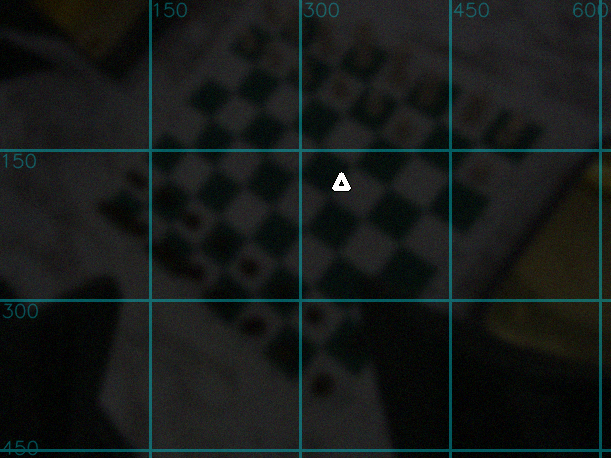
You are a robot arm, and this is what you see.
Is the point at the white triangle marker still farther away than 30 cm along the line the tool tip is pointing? No
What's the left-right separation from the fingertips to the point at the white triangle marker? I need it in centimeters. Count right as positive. 8.7
